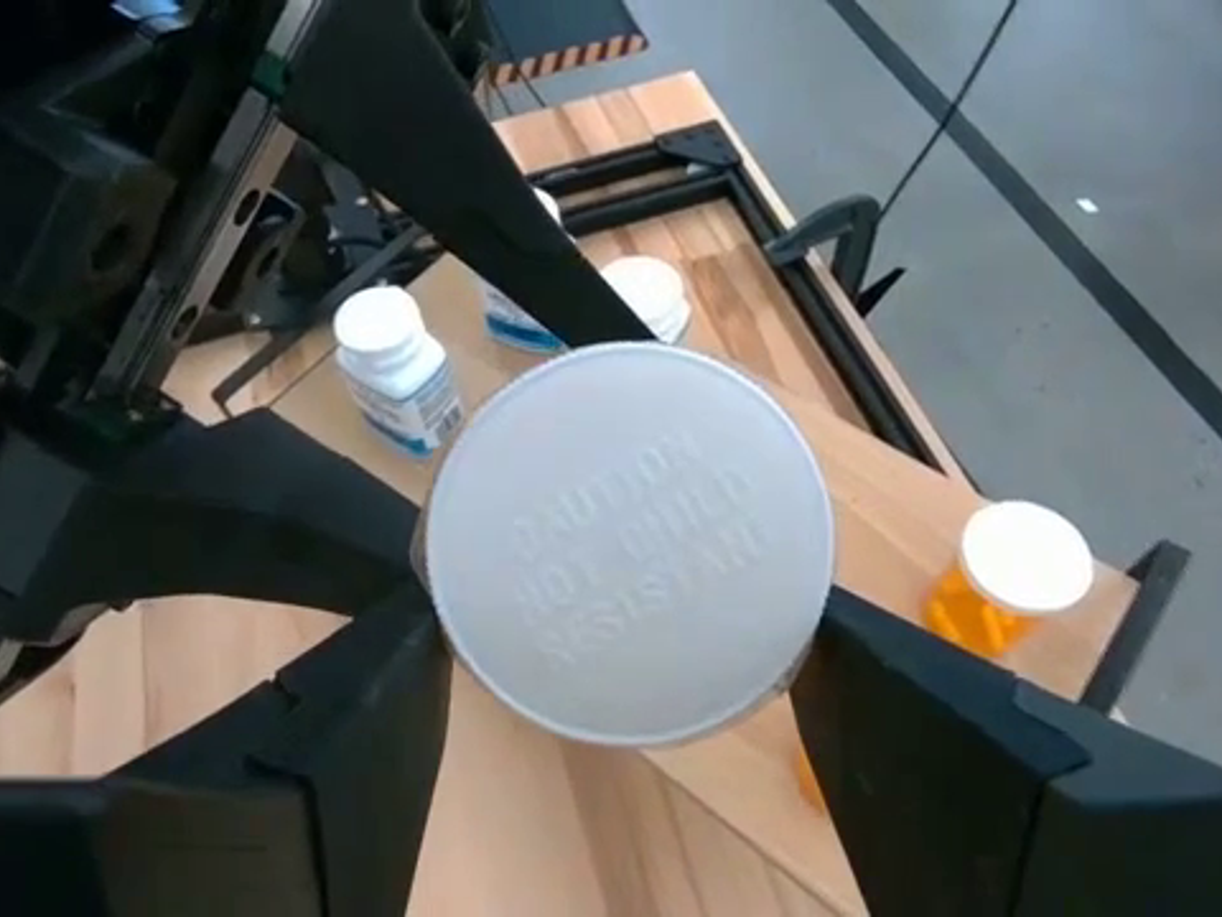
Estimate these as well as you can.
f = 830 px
The direct distance between the orange medicine bottle located at (1017, 582) and the white cap located at (632, 510) works out to 26.6 centimeters.
Checking the white cap located at (632, 510) against the white bottle located at (393, 360), the one with less depth is the white cap.
A grasp on the white cap located at (632, 510) requires a jaw opening of about 4.5 centimeters.
